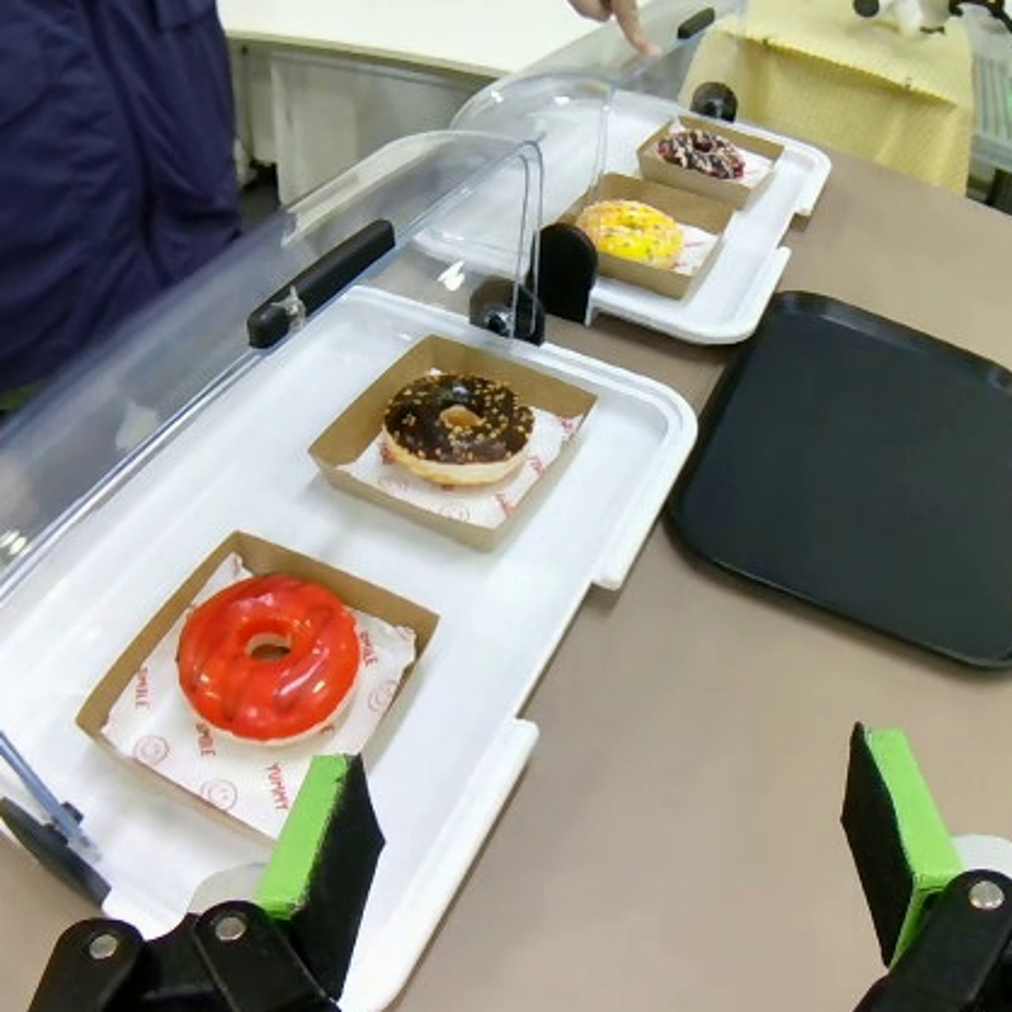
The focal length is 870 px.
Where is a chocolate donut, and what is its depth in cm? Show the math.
Location: (458, 429)
Edge pixels: (383, 428), (531, 428)
Span in the image = 531 - 383 = 148 px
Actual span ≈ 9.3 cm
Distance = focal length × actual span / span in the image = 870 × 9.3 / 148 = 54.7 cm
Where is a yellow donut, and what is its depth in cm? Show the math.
Location: (630, 231)
Edge pixels: (578, 214), (680, 245)
Span in the image = √((680 - 578)² + (245 - 214)²) = 107 px
Actual span ≈ 9.7 cm
Distance = focal length × actual span / span in the image = 870 × 9.7 / 107 = 78.9 cm
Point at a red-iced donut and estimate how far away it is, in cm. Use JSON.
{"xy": [269, 647], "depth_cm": 41.4}
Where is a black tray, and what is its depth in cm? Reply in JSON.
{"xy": [867, 470], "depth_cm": 59.9}
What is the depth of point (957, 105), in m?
1.43
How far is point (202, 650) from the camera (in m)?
0.40
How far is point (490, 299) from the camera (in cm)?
62.6
